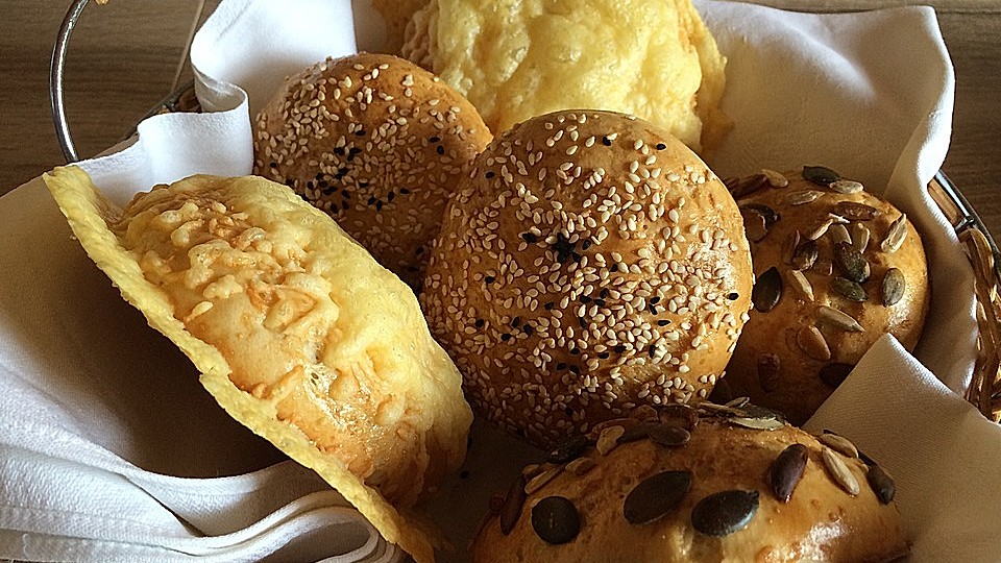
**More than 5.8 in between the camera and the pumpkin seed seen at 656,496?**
yes

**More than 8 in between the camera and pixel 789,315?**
yes

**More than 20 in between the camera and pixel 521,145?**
no

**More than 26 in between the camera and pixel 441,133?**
no

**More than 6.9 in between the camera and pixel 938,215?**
yes

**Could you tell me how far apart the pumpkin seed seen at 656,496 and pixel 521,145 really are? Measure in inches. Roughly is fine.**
4 in

